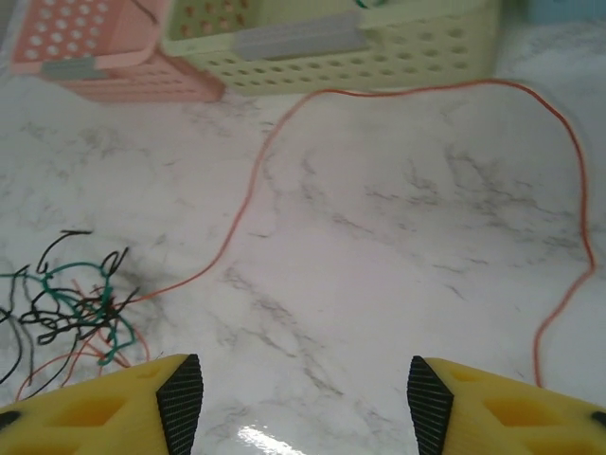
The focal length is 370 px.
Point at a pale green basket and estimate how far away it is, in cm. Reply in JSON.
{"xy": [418, 42], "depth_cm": 19.7}
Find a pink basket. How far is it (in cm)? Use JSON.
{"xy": [93, 47], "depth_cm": 41.2}
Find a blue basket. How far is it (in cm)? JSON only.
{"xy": [542, 16], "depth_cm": 21.2}
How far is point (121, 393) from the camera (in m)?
0.071
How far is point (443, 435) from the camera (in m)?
0.072
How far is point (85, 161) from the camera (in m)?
0.410
